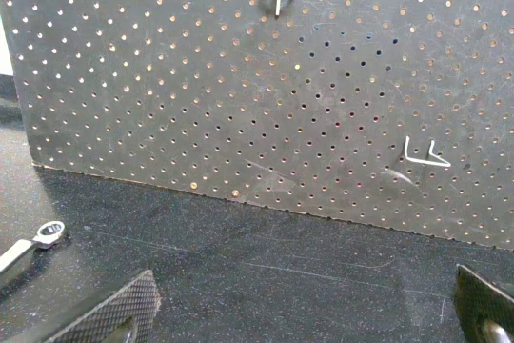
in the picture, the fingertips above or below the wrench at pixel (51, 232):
Below
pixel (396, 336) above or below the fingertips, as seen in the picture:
Below
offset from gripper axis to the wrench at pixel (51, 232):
Left: 24.8 centimeters, down: 10.9 centimeters
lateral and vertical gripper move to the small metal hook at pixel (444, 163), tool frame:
Right: 13.9 centimeters, down: 6.1 centimeters
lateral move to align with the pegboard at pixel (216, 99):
Left: 10.5 centimeters
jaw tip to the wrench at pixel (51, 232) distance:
31.0 centimeters
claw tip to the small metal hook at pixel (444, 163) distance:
27.6 centimeters
